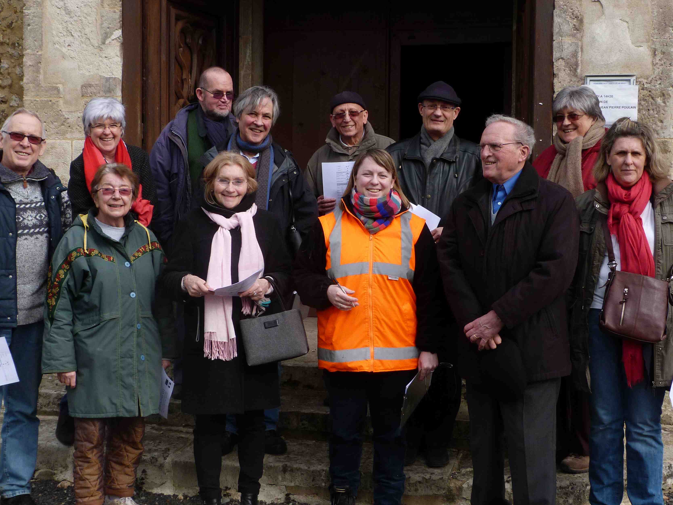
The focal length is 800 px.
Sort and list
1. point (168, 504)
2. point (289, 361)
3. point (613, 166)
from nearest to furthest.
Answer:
point (613, 166) → point (168, 504) → point (289, 361)

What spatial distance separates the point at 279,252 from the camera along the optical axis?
3.46 m

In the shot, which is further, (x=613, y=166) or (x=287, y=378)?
(x=287, y=378)

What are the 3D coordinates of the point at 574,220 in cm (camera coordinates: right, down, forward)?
(91, -12, 306)

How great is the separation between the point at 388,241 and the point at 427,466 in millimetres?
1157

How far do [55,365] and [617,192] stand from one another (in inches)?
91.5

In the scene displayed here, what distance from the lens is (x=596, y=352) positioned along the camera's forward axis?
125 inches

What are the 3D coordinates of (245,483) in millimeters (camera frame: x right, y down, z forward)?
(-386, 981, 3419)

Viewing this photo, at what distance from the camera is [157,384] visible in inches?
135

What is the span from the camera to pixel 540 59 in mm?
4451

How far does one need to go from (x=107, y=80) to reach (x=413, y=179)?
2.19 m

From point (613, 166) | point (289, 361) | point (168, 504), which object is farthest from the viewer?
point (289, 361)

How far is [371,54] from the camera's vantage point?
730 cm

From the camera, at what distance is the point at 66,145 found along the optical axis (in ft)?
16.3

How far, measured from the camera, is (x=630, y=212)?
3086 mm

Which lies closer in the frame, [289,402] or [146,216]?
[146,216]

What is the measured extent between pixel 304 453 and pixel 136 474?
821 mm

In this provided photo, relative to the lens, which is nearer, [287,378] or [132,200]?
[132,200]

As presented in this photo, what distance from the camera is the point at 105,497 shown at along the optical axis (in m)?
3.56

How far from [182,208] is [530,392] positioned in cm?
192

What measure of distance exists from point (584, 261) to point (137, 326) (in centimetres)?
185

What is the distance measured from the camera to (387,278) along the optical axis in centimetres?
326

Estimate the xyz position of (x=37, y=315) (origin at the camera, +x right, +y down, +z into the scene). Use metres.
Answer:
(-1.29, 0.27, 3.49)
